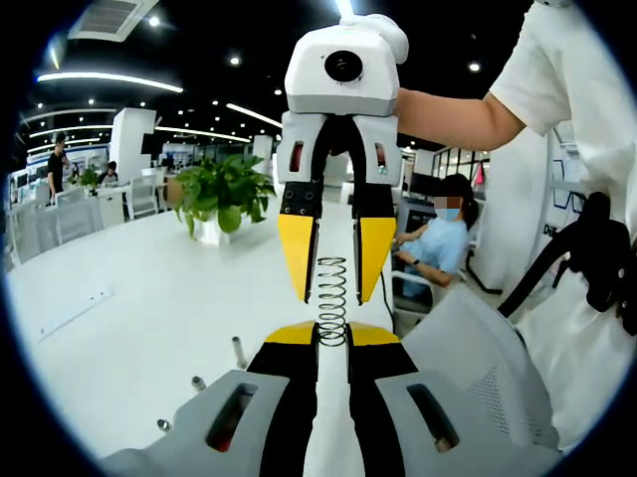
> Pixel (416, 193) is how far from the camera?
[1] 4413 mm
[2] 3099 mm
2
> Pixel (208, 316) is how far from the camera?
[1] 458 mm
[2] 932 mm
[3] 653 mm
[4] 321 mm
4
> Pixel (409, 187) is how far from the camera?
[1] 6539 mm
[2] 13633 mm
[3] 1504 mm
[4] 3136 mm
4
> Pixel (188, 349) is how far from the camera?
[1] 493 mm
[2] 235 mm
2
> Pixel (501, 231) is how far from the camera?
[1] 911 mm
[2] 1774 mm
2
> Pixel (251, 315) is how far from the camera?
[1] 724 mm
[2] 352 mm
2
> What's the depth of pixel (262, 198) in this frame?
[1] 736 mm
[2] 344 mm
1
